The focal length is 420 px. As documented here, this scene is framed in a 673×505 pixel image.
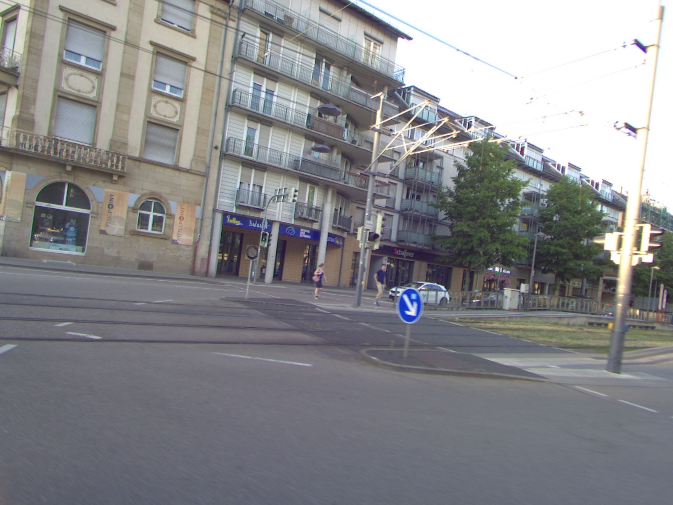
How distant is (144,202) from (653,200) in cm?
7250

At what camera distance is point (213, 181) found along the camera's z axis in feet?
79.9

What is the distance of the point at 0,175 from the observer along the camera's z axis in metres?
20.2

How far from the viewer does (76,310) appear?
28.0 ft

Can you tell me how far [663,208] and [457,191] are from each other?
171 ft

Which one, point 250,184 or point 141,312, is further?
point 250,184

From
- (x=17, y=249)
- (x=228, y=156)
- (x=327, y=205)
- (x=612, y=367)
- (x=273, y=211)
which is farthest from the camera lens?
(x=327, y=205)

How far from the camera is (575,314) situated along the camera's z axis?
25634mm

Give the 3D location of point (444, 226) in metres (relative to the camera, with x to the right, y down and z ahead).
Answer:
(10.77, -2.52, 40.93)

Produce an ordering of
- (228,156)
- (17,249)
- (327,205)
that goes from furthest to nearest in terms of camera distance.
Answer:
(327,205), (228,156), (17,249)

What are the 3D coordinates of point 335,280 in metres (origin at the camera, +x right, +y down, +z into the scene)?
(-0.02, 2.27, 34.12)

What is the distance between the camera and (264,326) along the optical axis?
371 inches

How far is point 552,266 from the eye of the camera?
43175mm

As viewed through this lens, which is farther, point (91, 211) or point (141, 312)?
point (91, 211)

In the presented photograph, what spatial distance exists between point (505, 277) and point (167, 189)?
3734 centimetres

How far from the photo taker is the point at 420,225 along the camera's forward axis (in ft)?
129

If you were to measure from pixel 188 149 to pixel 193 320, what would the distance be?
17.0 meters

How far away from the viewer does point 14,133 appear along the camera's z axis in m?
19.6

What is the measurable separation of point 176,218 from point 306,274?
12135 millimetres

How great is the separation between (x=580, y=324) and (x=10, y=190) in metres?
29.7

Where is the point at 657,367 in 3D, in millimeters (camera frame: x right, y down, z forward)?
(8722, 2999, 10916)

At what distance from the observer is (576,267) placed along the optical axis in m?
41.3

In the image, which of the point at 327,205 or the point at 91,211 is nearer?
the point at 91,211
